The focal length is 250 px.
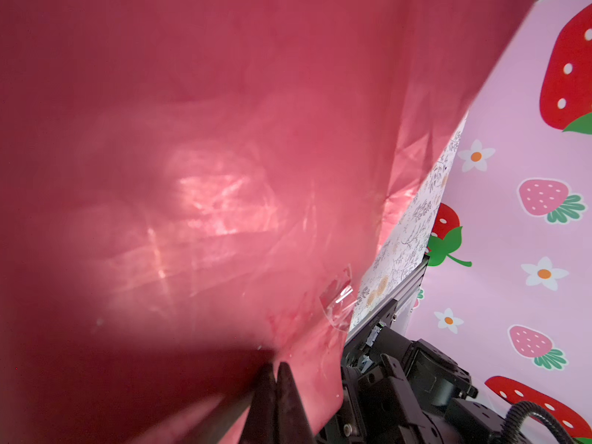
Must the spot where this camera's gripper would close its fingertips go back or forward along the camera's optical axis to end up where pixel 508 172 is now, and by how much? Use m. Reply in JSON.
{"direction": "forward", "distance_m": 0.456}

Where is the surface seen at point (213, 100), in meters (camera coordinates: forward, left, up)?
(0.047, 0.016, 0.021)

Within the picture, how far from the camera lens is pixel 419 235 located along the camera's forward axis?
0.529m

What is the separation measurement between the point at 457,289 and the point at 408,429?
59.8 centimetres

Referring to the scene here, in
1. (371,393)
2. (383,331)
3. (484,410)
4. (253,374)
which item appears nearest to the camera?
(253,374)

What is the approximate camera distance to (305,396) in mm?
118

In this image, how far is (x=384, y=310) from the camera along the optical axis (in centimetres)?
47.9

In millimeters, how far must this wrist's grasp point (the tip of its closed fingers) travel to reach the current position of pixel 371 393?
120

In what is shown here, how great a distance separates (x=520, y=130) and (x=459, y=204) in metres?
0.163

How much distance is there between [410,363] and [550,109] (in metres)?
0.496

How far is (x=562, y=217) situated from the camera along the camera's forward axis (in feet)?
1.675

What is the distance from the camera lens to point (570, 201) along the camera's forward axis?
1.645 feet

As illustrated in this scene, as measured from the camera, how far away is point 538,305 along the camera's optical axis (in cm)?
55.3

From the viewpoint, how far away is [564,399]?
0.550m

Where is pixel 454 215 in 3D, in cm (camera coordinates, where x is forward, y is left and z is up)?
(62.3, -37.2, 1.2)

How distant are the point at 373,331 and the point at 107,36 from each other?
47.4cm

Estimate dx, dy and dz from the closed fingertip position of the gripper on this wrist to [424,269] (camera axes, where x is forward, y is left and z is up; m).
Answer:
(0.586, -0.343, -0.065)

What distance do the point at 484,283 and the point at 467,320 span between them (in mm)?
102

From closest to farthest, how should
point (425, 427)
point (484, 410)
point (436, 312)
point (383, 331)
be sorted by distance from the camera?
point (425, 427) < point (484, 410) < point (383, 331) < point (436, 312)

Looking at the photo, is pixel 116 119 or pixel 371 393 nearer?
pixel 116 119

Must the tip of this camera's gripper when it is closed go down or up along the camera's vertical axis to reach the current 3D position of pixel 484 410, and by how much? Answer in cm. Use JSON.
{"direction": "down", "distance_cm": 11.3}

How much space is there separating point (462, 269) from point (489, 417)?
45.9 centimetres

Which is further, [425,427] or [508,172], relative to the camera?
[508,172]

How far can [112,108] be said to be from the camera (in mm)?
40

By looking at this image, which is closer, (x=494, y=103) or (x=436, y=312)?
(x=494, y=103)

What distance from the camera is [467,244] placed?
616mm

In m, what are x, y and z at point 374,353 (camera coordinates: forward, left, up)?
(0.432, -0.134, -0.212)
